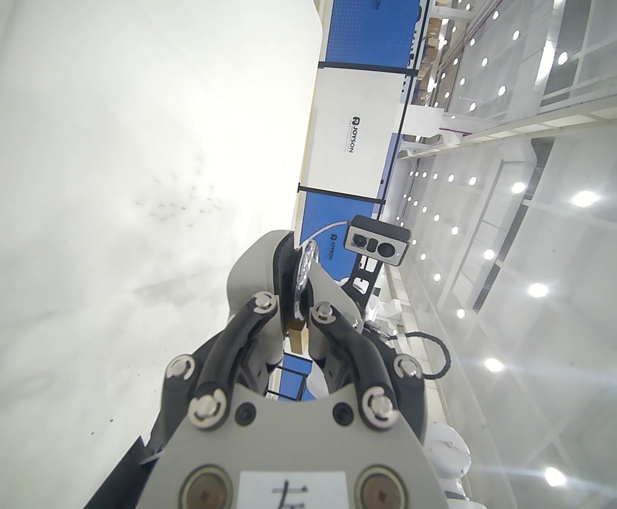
(1) Roughly how far is the surface at [225, 69] from the surface at [149, 412] in the actual scene in millimetres?
Solution: 398 mm.
(2) Roughly how far is the surface at [213, 157] from the surface at [337, 246] in the actual scene in millimetres?
Solution: 2803 mm.
(3) Roughly how far is the surface at [91, 228] from the surface at [525, 369] in the actual scene in millimetres?
Solution: 8587 mm.
(4) What is the range offset of the surface at [460, 394] behind the surface at [337, 246] in millimetres?
Solution: 4269 mm.
(5) Check whether the distance from the camera to the surface at [225, 69] exceeds 100 mm. Write 1 for yes and 0 for no.
Solution: 1
(6) Estimate the camera's range to the surface at [525, 369]. In millimetres, please.
Solution: 5523 mm.
(7) Tell me if the surface at [91, 228] is beyond 300 mm from the camera. Write 1 for yes and 0 for no.
Solution: 0
